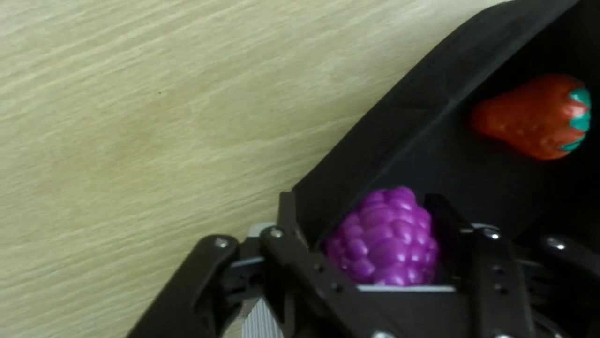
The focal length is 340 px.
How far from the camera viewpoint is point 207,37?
0.176 m

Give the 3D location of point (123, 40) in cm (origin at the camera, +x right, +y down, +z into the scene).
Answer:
(-8.7, -6.5, 17.0)

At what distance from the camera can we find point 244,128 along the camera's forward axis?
0.630ft

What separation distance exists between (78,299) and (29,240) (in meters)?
0.044

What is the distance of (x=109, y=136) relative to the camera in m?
0.181

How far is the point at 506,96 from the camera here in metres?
0.195

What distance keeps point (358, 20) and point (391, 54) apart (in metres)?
0.027

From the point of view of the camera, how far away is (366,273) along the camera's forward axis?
0.134 m

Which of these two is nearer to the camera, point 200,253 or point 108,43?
point 200,253

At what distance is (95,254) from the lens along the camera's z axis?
0.197 m

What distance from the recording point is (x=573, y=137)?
0.574ft

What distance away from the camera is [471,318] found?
83 mm

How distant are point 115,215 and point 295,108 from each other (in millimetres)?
117

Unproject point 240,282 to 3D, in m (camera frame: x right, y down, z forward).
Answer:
(-0.020, 0.037, 0.114)

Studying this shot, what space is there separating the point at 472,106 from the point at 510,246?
116 mm

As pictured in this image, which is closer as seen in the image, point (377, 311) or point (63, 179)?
point (377, 311)

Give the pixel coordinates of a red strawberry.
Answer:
(534,117)

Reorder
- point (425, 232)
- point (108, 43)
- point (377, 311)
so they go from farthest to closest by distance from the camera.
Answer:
point (108, 43)
point (425, 232)
point (377, 311)
